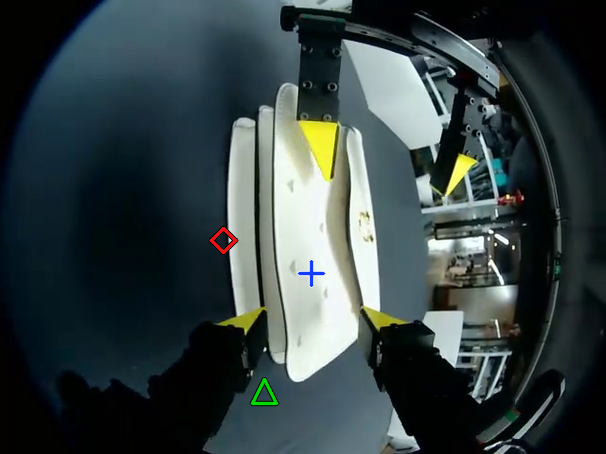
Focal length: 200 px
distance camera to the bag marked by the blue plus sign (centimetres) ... 13
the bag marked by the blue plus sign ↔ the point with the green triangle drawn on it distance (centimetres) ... 13
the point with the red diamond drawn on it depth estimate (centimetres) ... 14
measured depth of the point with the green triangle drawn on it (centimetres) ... 14
